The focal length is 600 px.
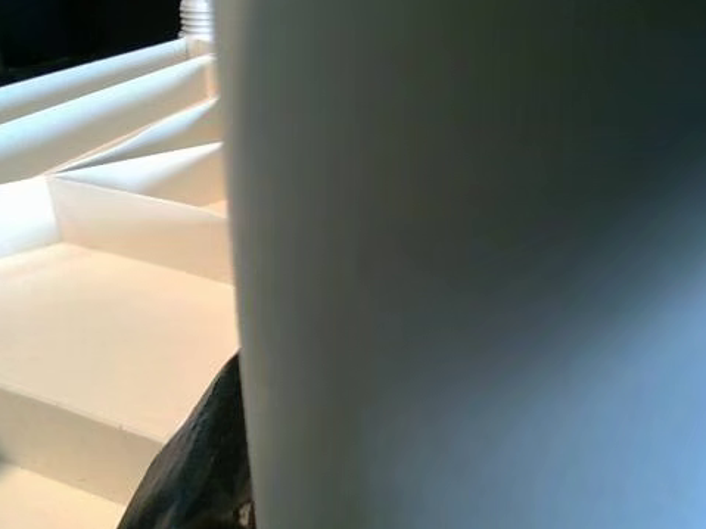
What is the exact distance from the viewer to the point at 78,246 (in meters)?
0.289

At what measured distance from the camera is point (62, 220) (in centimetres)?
29.0

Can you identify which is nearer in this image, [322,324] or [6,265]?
[322,324]

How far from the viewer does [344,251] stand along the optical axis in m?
0.050

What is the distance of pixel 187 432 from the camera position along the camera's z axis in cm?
6.9

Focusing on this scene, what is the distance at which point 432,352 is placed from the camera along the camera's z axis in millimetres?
51

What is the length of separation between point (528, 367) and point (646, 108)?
0.073 ft

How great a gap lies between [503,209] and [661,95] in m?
0.013

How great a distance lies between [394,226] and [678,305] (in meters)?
0.024

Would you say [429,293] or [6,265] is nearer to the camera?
[429,293]

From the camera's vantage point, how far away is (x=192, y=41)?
547 millimetres

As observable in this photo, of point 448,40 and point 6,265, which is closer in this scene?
point 448,40

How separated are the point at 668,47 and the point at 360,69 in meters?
0.022

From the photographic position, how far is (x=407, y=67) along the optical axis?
0.142 feet

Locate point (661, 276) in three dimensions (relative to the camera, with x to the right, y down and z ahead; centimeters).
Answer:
(2.4, 0.1, 4.6)

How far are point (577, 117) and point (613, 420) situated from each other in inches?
1.05

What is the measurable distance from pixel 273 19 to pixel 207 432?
45mm

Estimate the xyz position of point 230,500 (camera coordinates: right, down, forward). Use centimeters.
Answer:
(-1.3, 2.5, 6.2)

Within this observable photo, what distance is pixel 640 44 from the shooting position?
0.132 ft

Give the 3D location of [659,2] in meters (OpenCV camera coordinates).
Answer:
(0.021, -0.018, 0.040)

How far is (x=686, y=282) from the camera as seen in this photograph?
0.046m
